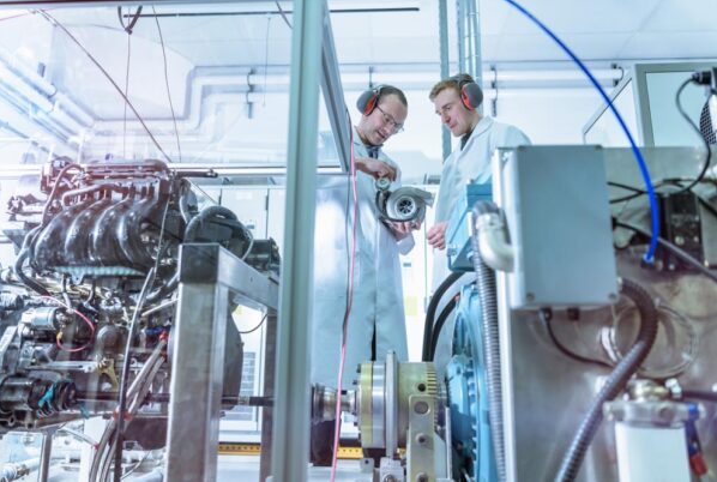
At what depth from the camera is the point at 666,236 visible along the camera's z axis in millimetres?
610

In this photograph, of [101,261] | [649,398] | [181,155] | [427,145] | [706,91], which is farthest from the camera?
[427,145]

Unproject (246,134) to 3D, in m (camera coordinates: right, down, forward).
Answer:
(-0.66, -0.63, 2.76)

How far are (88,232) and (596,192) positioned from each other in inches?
46.2

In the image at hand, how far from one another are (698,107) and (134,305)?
6.05ft

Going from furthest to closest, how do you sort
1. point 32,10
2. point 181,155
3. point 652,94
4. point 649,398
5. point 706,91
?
point 181,155 > point 652,94 > point 32,10 > point 706,91 > point 649,398

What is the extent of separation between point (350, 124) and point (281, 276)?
890 mm

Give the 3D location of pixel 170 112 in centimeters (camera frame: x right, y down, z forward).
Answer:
(-116, -80, 288)

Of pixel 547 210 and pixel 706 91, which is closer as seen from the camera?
pixel 547 210

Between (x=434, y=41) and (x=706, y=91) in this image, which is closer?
(x=706, y=91)

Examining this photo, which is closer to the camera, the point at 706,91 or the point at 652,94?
the point at 706,91

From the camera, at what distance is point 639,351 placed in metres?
0.52

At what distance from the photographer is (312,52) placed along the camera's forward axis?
2.35 ft

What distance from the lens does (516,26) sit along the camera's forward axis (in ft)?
9.04

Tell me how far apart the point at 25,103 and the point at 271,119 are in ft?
4.25

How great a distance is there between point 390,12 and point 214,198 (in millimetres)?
1726

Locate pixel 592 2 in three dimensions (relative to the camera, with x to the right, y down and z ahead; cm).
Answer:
(130, -132, 259)

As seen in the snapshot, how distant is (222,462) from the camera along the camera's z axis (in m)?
1.49

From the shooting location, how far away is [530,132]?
10.1 ft

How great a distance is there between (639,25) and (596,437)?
9.79 ft

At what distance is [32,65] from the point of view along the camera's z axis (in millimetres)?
2503

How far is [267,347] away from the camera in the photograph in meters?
1.02

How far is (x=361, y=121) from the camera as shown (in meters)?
1.96
